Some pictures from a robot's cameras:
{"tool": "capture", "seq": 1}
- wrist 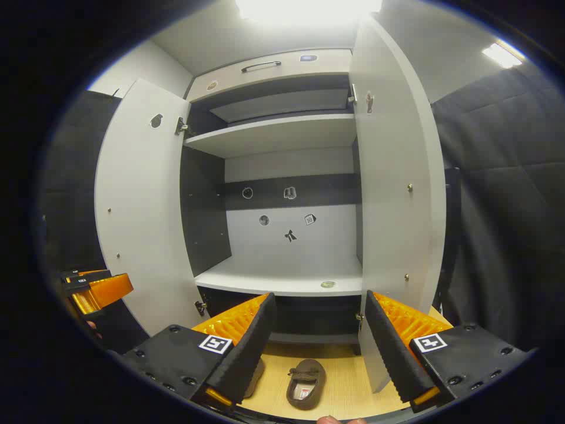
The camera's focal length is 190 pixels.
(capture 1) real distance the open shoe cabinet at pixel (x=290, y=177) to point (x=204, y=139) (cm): 34
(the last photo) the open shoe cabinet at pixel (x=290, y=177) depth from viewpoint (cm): 67
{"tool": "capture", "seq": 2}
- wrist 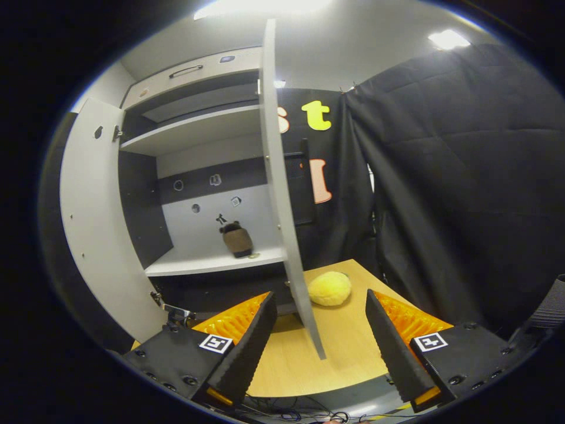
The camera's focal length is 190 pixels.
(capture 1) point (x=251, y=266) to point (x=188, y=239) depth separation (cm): 10
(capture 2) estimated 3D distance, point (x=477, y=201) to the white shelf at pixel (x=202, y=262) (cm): 99
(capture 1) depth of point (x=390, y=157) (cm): 18
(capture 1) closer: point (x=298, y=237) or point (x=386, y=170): point (x=386, y=170)
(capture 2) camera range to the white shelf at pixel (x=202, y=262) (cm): 50
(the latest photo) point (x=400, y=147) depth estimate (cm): 77
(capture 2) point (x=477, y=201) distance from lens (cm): 41
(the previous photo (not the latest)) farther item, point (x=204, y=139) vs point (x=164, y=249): point (x=204, y=139)
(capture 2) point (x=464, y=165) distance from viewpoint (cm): 44
